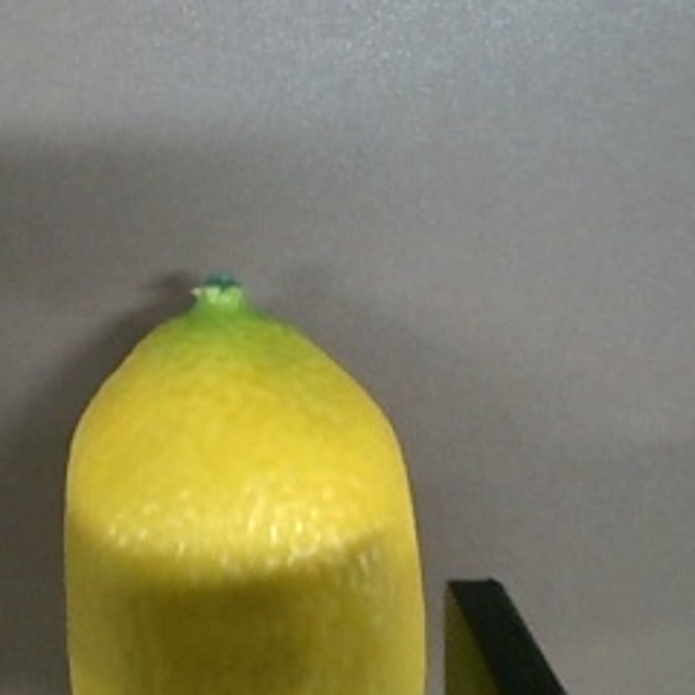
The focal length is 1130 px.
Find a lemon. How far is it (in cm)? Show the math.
Position in the image: (245, 571)
Endpoints: (65, 569), (416, 555)
Size in the image = sqrt((416 - 65)^2 + (569 - 555)^2) = 351 px
Real size ≈ 5.2 cm
Distance = focal length * real size / size in the image = 1130 * 5.2 / 351 = 16.7 cm
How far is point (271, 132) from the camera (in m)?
0.207
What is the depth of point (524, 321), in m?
0.210
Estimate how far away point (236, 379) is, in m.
0.167
